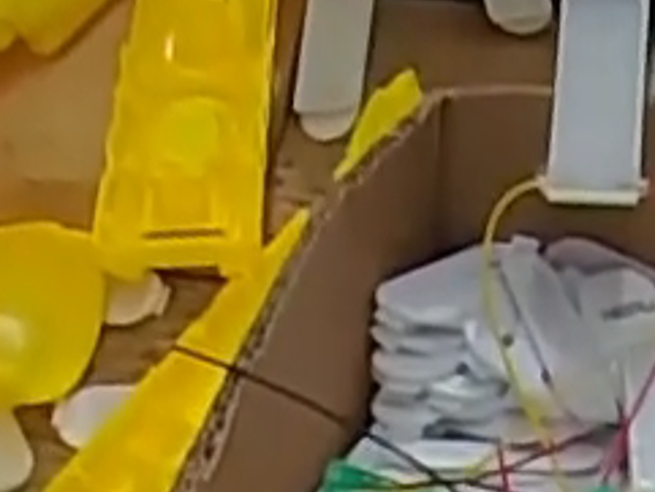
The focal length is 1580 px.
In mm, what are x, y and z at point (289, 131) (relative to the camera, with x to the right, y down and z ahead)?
(-11, -34, 477)

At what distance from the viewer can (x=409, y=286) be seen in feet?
1.19

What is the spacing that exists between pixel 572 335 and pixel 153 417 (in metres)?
0.11

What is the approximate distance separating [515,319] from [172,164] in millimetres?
120

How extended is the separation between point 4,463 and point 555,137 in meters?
0.16

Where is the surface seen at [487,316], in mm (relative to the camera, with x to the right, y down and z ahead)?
(36, 16, 357)

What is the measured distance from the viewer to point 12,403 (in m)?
0.41

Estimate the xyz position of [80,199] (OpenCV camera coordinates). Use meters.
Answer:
(-0.068, -0.013, 0.459)

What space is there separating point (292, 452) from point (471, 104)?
0.09 m

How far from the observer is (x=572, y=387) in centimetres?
34.7

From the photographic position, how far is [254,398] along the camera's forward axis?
30.7 centimetres

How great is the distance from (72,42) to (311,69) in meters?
0.09

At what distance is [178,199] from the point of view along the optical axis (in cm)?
42.9

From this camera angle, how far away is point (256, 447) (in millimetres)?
315

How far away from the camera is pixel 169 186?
1.409 feet

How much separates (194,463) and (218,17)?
209mm

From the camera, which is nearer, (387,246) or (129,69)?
(387,246)

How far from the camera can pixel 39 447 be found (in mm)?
414

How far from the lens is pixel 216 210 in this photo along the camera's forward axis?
0.43 m
